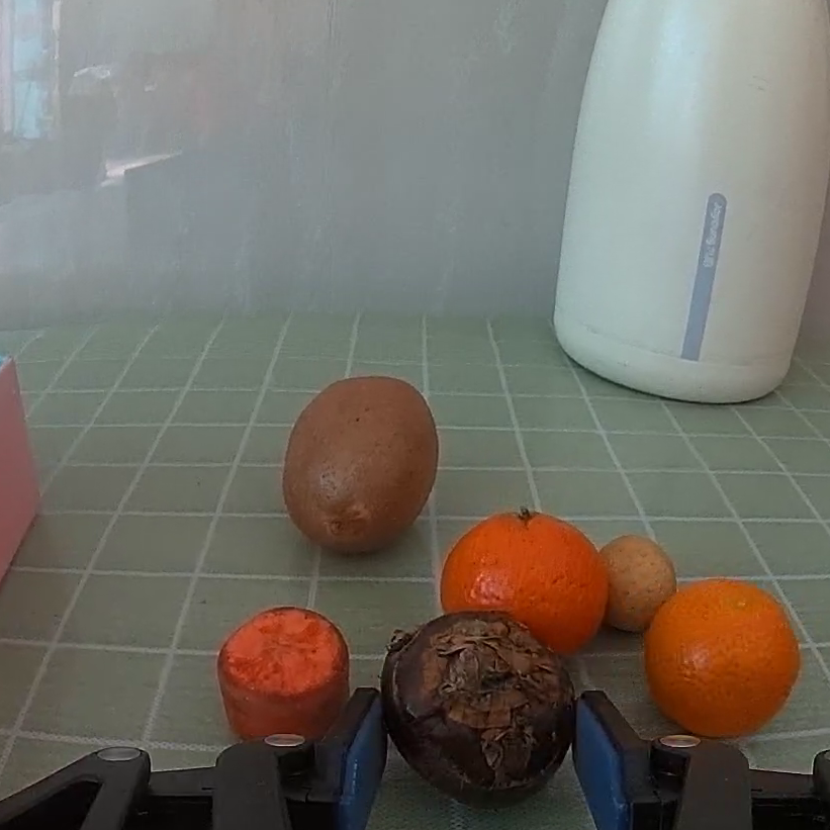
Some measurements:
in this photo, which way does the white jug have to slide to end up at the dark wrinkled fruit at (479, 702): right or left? left
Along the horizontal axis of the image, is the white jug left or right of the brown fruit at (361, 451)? right
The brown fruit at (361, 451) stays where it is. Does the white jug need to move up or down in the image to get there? down
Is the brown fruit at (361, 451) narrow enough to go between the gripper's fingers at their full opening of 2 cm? no
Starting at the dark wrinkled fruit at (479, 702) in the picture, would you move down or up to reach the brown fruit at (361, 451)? up
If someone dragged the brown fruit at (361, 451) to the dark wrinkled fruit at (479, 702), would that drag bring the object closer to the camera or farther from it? closer
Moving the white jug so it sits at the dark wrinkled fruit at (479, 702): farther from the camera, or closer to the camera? closer
